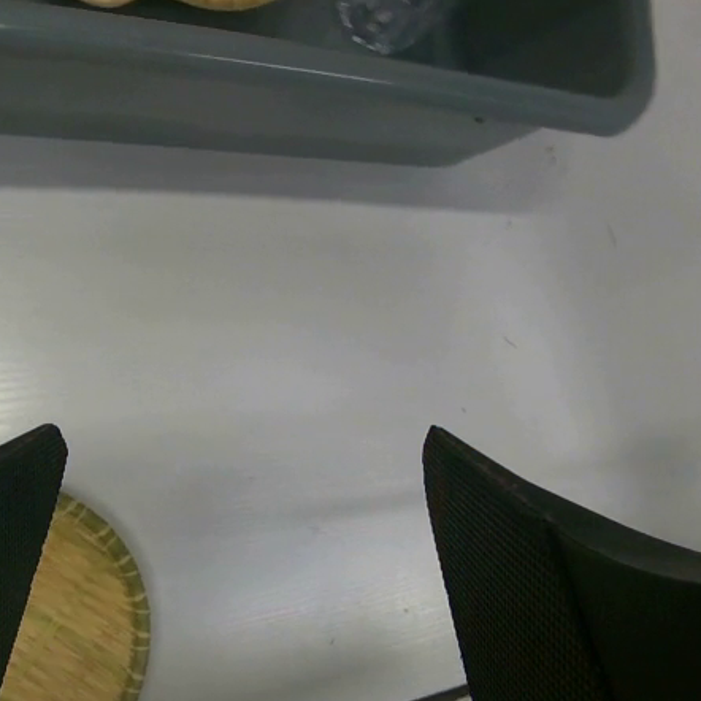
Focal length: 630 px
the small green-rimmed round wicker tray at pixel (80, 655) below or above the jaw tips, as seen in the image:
Below
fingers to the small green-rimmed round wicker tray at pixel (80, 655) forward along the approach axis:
1.0 centimetres
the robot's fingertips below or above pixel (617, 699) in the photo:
Above
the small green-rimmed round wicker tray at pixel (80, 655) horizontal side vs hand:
Left
